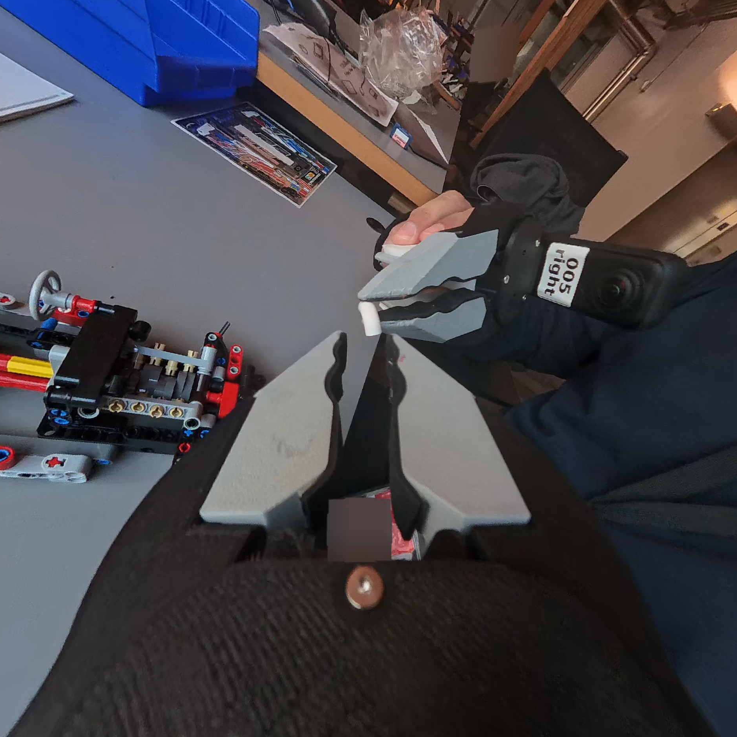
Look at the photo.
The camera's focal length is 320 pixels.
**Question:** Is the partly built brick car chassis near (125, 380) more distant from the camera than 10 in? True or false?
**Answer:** False.

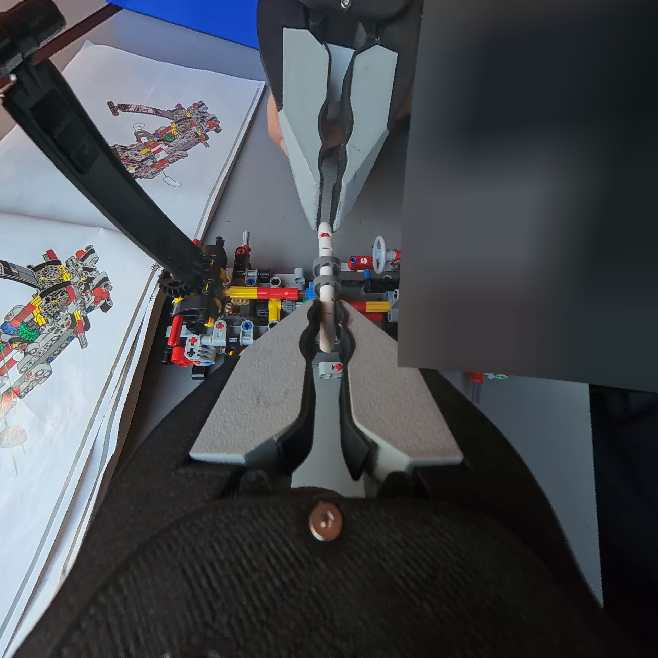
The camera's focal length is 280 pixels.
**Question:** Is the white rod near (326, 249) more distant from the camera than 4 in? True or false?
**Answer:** True.

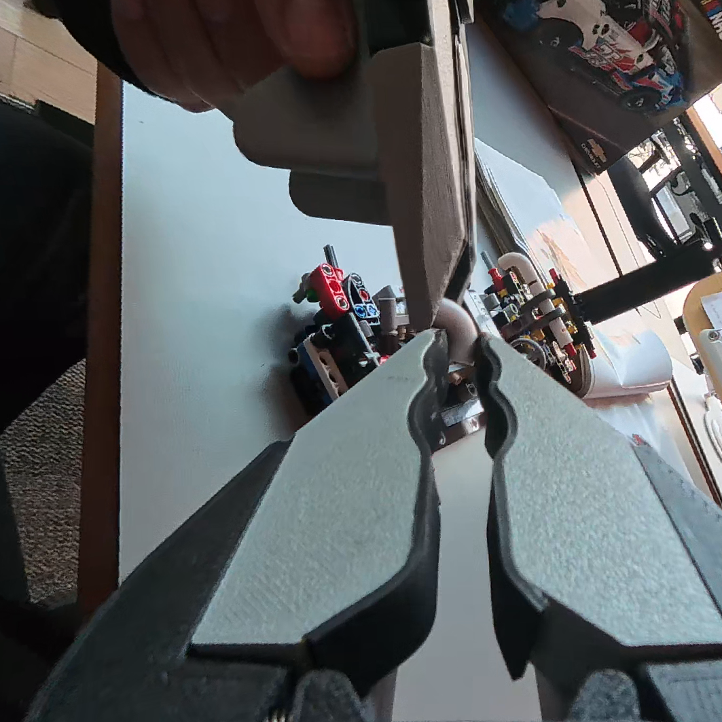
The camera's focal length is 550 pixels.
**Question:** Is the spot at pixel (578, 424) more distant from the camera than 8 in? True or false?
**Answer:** False.

